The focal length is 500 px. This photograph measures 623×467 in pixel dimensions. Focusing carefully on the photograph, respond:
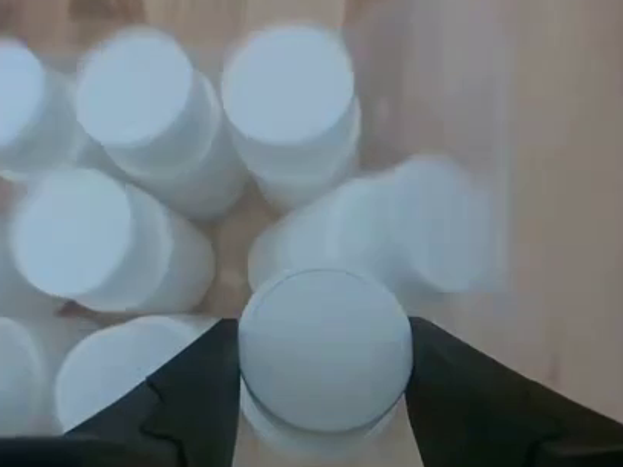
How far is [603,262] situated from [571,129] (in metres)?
0.053

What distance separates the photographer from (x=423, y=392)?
0.091 m

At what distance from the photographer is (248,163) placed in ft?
0.489

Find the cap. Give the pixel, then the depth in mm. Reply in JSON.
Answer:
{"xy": [251, 375], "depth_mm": 93}

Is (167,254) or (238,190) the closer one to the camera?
(167,254)

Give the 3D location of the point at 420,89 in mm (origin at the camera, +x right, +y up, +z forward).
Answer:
(44, 59, 211)

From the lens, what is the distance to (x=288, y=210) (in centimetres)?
18.7

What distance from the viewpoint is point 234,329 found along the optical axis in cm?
9.7

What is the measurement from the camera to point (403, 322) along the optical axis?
97mm

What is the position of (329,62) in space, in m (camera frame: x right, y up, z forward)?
(0.005, 0.046, 0.135)

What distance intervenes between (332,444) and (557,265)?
13.5 cm

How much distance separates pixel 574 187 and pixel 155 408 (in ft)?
0.606

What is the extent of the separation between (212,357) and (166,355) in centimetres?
4.9

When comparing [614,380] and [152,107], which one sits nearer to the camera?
[152,107]

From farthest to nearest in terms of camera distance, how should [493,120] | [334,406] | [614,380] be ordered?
[493,120]
[614,380]
[334,406]

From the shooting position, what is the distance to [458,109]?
0.682ft

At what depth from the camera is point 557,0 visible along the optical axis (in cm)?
21.3

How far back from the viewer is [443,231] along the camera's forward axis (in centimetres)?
13.2
